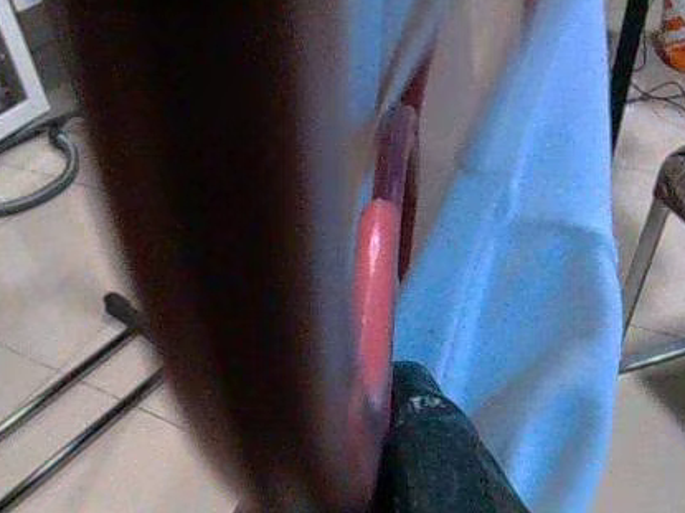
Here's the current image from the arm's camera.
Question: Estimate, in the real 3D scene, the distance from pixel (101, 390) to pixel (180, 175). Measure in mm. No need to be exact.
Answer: It comes to 1148 millimeters.

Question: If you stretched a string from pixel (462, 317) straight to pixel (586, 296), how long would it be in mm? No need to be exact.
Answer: Estimated: 24 millimeters.

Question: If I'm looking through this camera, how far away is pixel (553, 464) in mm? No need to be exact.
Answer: That's 117 millimeters.

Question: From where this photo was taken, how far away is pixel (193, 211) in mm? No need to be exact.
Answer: I'd estimate 65 millimeters.

